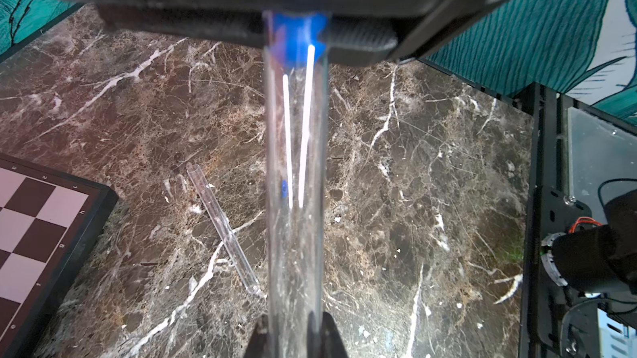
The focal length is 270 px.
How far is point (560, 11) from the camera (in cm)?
40.6
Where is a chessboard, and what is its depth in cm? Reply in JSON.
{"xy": [3, 232], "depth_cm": 24.9}
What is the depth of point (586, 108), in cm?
48.5
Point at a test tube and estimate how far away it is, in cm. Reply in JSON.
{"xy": [216, 212], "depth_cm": 31.3}
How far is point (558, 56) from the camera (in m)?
0.450
